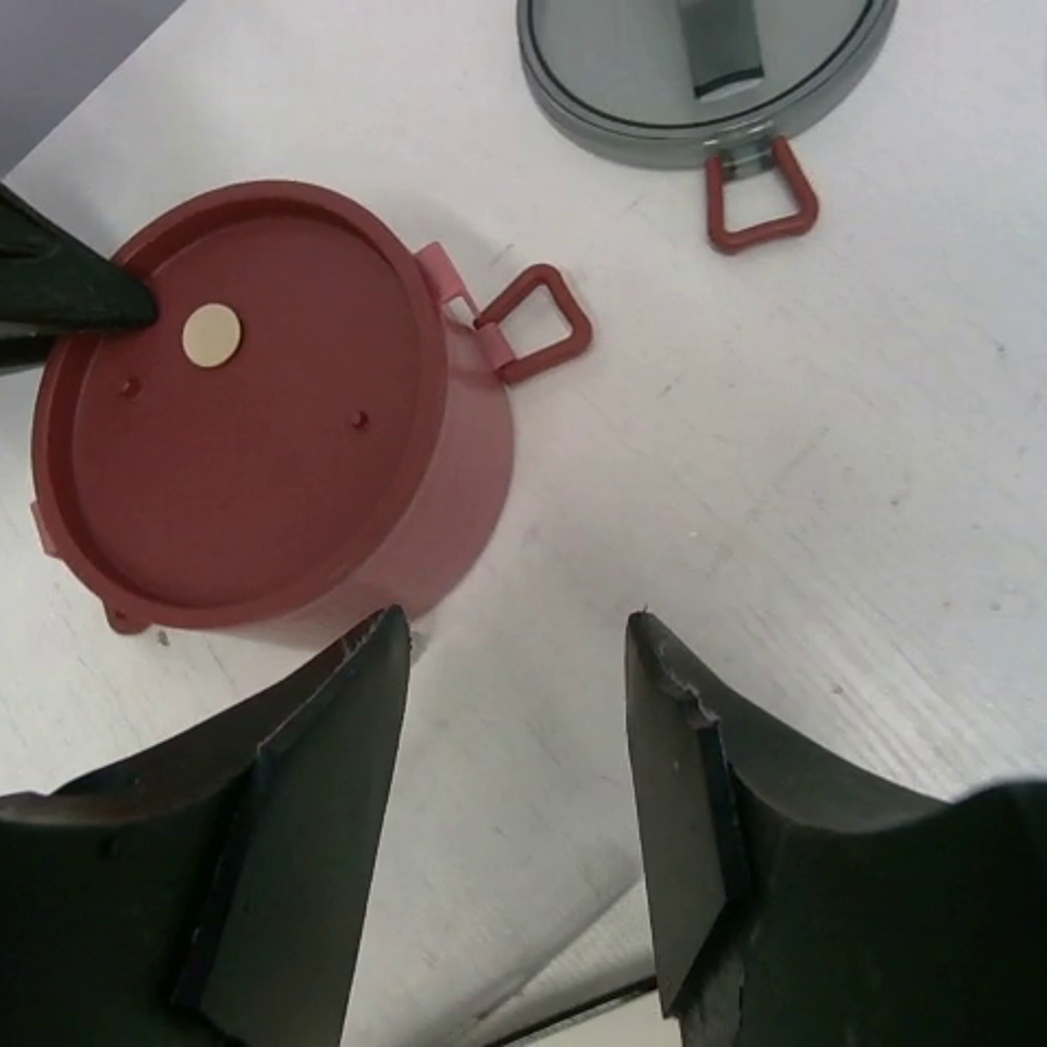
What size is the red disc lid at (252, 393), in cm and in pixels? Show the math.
Actual size ≈ 14.2 cm
Edge pixels: (110, 608), (371, 216)
Size in pixels = √((371 − 110)² + (608 − 216)²) = 471 px
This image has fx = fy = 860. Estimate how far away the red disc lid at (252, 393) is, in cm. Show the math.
Distance from the camera = focal length × actual size / size in pixels = 860 × 14.2 / 471 = 25.9 cm
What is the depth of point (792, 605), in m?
0.273
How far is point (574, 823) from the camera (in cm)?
27.6
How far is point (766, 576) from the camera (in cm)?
27.7
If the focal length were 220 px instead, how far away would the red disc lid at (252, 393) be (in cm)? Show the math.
Distance from the camera = focal length × actual size / size in pixels = 220 × 14.2 / 471 = 6.6 cm
